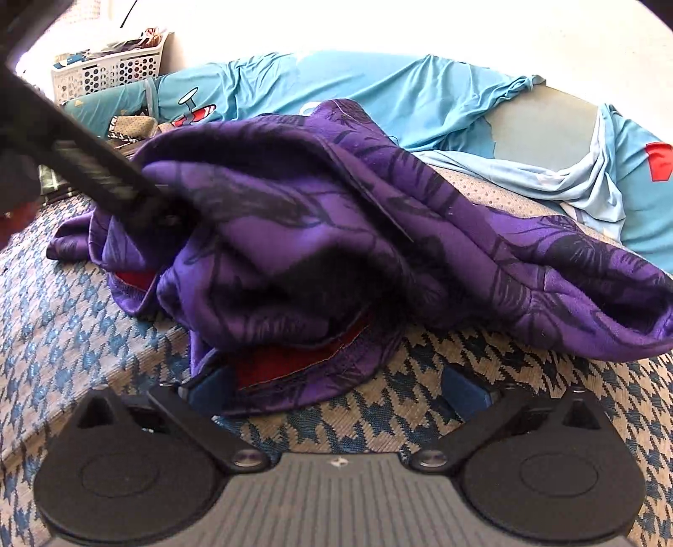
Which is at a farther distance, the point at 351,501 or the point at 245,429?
the point at 245,429

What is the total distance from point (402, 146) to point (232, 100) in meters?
0.362

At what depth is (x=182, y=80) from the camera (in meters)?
0.568

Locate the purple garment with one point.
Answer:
[337,253]

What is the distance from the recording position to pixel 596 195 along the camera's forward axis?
241 mm

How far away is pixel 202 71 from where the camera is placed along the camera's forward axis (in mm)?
535

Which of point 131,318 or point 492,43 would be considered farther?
point 492,43

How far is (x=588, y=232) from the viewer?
251 mm

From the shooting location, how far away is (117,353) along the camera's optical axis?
6.06 inches

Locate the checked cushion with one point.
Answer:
(540,365)

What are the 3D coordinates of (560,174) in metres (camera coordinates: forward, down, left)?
(0.268, -0.131, -0.248)

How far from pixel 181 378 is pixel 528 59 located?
53.5 cm

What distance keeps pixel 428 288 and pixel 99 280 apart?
24.7 cm

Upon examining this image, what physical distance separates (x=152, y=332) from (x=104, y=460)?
143 mm

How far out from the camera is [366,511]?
4.3 centimetres

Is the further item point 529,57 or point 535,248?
point 529,57

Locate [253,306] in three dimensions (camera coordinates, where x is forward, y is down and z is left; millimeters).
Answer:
(103, 5, 29)

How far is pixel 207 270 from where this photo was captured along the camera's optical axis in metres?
0.094

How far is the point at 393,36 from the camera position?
1.248 feet
